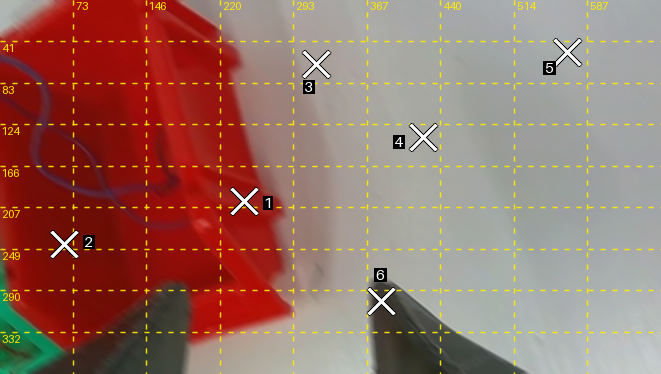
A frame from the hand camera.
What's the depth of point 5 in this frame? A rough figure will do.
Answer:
around 0.28 metres
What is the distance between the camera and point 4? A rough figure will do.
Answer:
around 0.30 metres
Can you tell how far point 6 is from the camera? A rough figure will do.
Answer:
around 0.13 metres
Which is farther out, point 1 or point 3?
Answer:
point 3
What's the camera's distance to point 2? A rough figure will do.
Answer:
around 0.32 metres
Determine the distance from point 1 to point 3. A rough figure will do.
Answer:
around 0.09 metres
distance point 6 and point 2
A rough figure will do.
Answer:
around 0.24 metres
